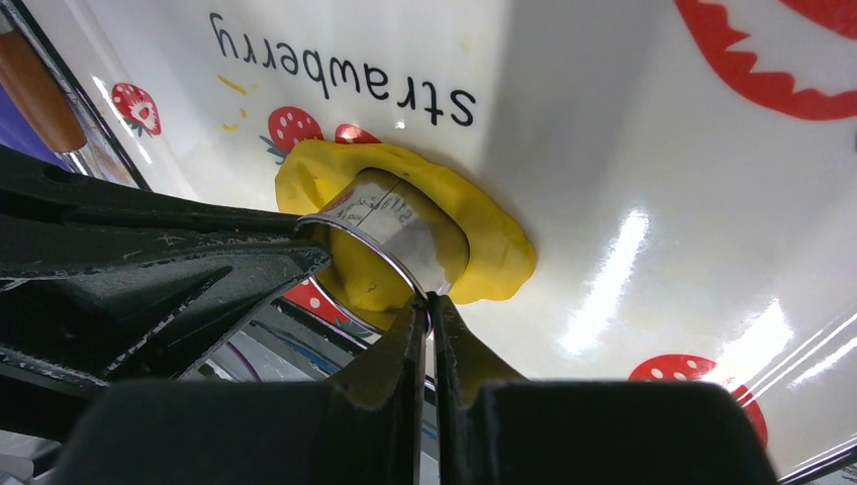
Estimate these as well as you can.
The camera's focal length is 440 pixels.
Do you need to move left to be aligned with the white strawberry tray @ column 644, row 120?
Nope
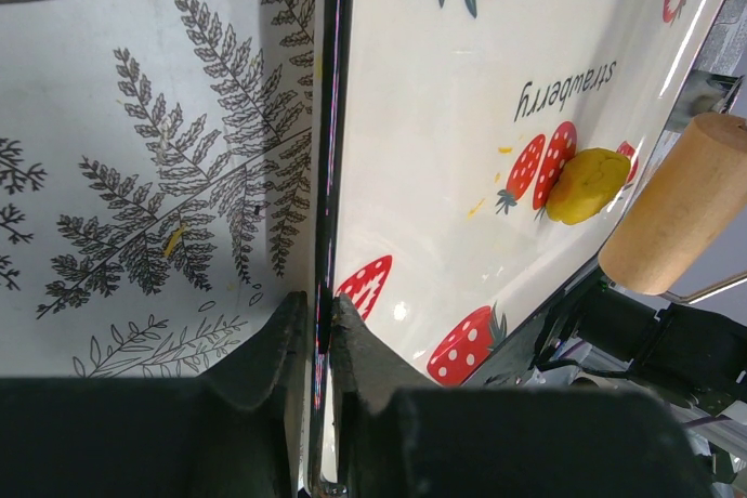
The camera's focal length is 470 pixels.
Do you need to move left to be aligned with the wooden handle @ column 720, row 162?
Nope
